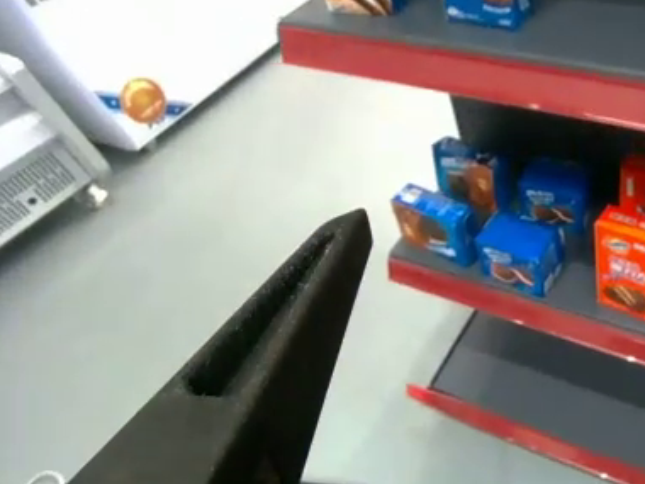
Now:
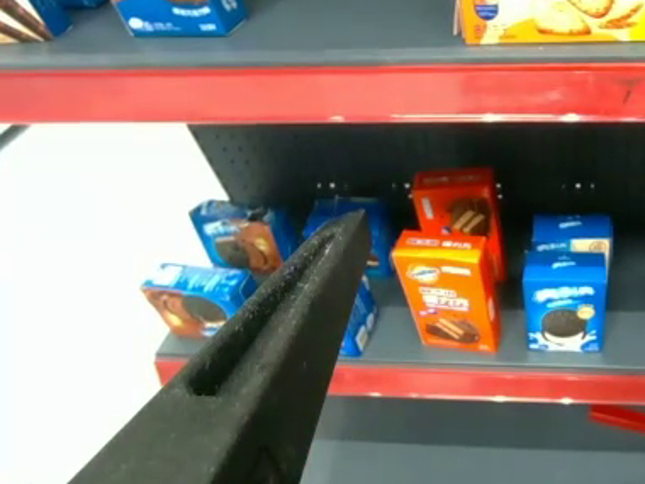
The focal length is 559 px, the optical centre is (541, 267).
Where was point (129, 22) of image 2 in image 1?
[448, 10]
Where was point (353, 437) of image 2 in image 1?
[510, 358]
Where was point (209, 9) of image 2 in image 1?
[510, 9]
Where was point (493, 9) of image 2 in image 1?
out of view
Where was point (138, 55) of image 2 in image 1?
[451, 39]
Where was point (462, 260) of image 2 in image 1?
out of view
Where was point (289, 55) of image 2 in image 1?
[565, 59]
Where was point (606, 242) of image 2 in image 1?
out of view
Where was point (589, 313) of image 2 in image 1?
out of view
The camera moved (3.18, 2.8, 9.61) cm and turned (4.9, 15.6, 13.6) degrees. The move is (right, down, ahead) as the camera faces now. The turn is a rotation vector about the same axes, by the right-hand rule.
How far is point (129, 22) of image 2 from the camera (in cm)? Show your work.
Match in image 1: (448, 10)
Lens distortion: too large to triangulate
Estimated depth ≈ 45.7 cm
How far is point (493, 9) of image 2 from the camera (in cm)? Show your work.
Match in image 1: out of view, so can't triangulate
Estimated depth ≈ 40.7 cm
